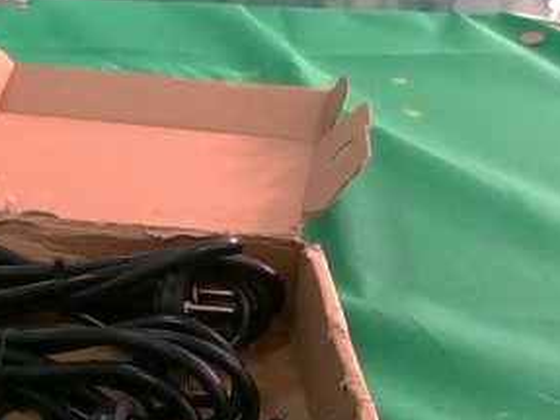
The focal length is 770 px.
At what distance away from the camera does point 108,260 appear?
32.1 centimetres

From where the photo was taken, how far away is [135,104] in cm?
51.3

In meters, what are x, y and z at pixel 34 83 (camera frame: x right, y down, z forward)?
(-0.176, -0.091, 0.527)

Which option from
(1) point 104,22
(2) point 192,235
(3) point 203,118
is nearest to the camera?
(2) point 192,235

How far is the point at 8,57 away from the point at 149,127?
0.431 ft

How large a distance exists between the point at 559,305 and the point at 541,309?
0.033 ft

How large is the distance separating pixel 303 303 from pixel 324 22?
1.377 feet

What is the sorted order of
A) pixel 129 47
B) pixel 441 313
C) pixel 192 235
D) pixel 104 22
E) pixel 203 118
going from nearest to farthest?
1. pixel 192 235
2. pixel 441 313
3. pixel 203 118
4. pixel 129 47
5. pixel 104 22

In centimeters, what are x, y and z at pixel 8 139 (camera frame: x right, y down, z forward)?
(-17.3, -4.5, 47.1)

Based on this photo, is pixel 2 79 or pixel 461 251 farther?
pixel 2 79

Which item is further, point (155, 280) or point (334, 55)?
point (334, 55)

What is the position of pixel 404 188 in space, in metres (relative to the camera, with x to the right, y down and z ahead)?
(0.071, -0.013, 0.463)

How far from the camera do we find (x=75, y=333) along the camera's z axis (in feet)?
0.957

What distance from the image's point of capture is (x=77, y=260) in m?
0.348

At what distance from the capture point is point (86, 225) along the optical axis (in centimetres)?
35.1

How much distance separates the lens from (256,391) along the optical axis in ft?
0.949

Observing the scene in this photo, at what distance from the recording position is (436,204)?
45.3 cm

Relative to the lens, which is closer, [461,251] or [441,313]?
[441,313]

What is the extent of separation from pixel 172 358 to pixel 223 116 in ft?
0.827

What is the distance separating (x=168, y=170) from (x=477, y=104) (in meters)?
0.243

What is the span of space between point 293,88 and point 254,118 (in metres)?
0.034

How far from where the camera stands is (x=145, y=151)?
46.9 cm

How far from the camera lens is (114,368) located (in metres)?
0.281
